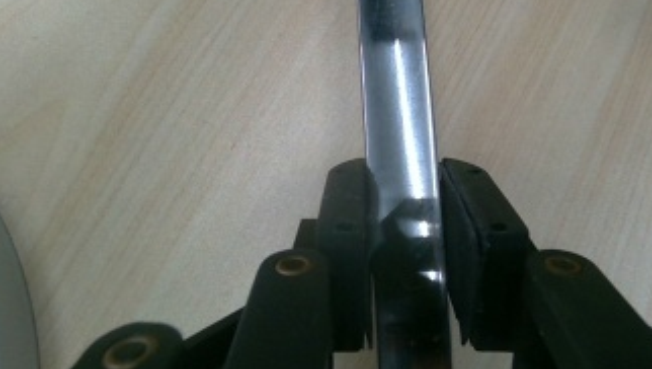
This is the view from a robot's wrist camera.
[request] Find the distance between the spot at pixel (588, 112) and the camera. [metres]
[reply] 0.116 m
[request] Is the spot at pixel (341, 80) nearer to the point the photo was taken from than the spot at pixel (353, 309)? (Y/N)
[reply] N
[request] Can you tell how far the spot at pixel (138, 161) is from the camera (metres)?
[reply] 0.121 m
